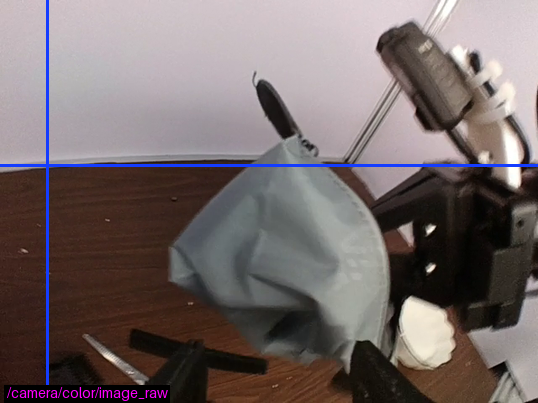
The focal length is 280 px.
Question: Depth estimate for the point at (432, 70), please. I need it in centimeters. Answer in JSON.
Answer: {"answer_cm": 10.0}

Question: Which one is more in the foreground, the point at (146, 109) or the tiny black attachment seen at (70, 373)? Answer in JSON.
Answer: {"answer": "tiny black attachment seen at (70, 373)"}

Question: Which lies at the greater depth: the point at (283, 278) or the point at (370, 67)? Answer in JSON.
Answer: {"answer": "point at (370, 67)"}

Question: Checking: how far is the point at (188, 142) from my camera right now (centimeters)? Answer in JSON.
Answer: {"answer_cm": 53.8}

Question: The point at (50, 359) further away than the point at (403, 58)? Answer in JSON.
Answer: {"answer": true}

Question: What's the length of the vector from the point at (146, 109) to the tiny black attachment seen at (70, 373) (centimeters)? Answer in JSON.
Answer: {"answer_cm": 42.2}

